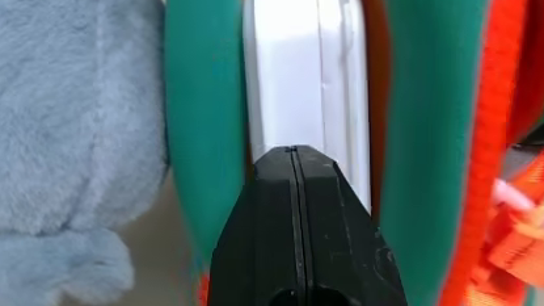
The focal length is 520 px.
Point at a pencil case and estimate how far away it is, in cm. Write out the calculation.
Pixel: (307, 65)
Opposite edges: (247, 93), (366, 87)
Size in the image = √((366 - 247)² + (93 - 87)²) = 119 px
True size ≈ 2.9 cm
Depth = focal length × true size / size in the image = 520 × 2.9 / 119 = 12.7 cm
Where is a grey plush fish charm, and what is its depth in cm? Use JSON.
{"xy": [4, 156], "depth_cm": 12.0}
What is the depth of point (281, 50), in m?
0.121
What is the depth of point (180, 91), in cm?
13.2
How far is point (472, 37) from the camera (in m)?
0.113
